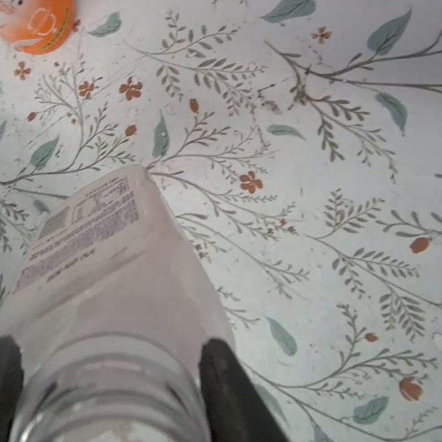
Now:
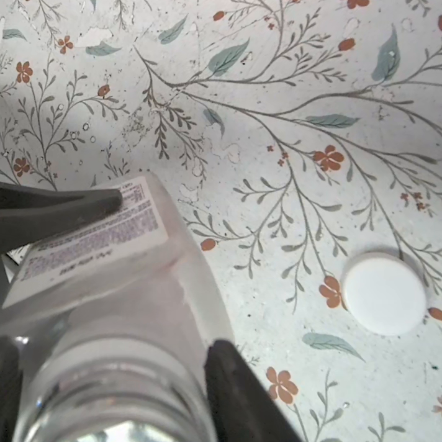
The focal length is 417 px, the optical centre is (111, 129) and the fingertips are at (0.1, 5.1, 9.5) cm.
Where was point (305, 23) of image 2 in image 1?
[98, 116]
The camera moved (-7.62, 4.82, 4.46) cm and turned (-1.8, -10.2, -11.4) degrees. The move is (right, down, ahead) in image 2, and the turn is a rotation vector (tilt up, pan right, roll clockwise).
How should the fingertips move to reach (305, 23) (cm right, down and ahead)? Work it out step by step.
Same point in image 1: (98, 116)
Lens distortion: small
Corrected for the turn = (98, 116) rotated by (1.8, 10.2, 11.4) degrees = (176, 108)
Shift in x = 176 - 305 = -129 px
Pixels from centre = 176 - 111 = 65 px
Depth = (focal length × move right - pixels from centre × move ahead) / shift = (417 × (-7.62) - 65 × 4.46) / (-129) = (-3177.54 - 289.9) / (-129) = -3467.44 / (-129) = 26.9 cm
Right of the camera ≈ 12.5 cm
Down from the camera ≈ -6.3 cm
Offset = (right, down, depth) - fingertips = (12.5, -6.3, 26.9) - (0.1, 5.1, 9.5) = (12.4, -11.4, 17.4) cm
Between the fingers? no
